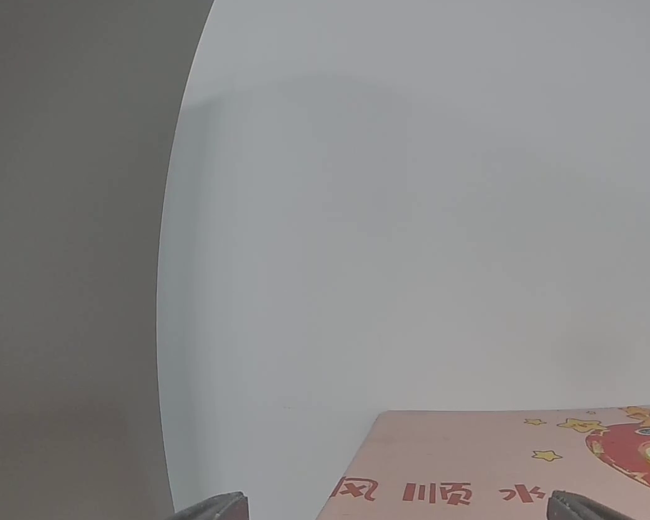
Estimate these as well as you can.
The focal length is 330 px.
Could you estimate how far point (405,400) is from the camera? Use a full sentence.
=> Relative to the camera, point (405,400) sits at a depth of 53.1 centimetres.
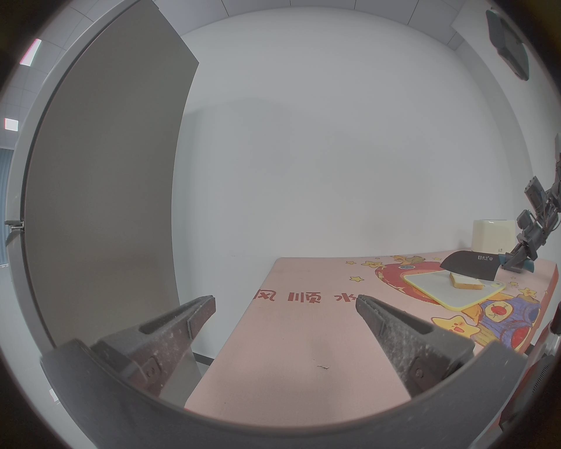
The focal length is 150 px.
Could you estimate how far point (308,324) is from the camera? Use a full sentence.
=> Relative to the camera, point (308,324) sits at a depth of 19.5 centimetres.
